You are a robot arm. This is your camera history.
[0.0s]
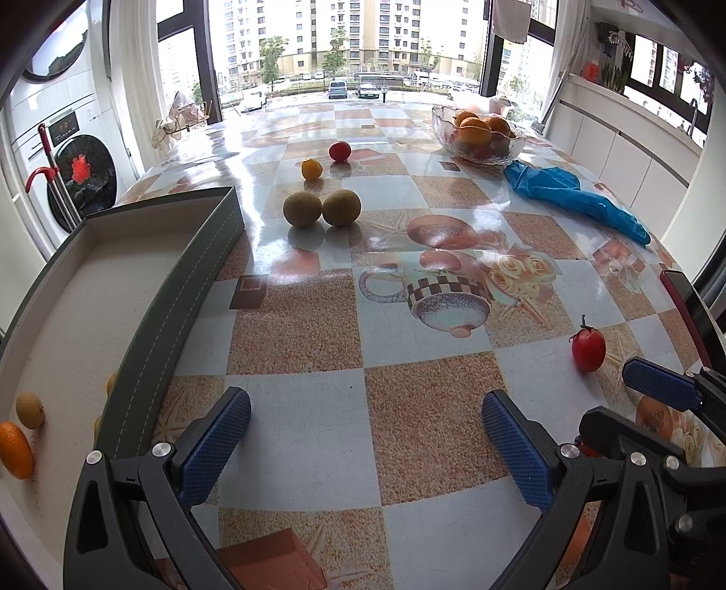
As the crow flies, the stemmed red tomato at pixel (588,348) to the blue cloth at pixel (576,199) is 8.2 inches.
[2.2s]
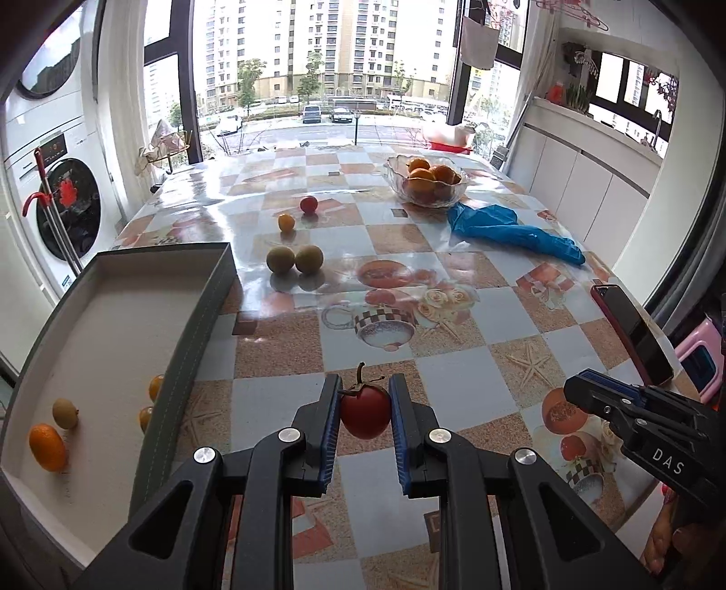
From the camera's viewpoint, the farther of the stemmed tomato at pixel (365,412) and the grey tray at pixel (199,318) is the grey tray.
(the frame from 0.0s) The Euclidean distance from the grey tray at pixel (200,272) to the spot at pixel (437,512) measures 6.5 inches.
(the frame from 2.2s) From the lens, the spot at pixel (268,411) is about 6.5 inches away.
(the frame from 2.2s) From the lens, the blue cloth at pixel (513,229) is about 12.5 inches away.
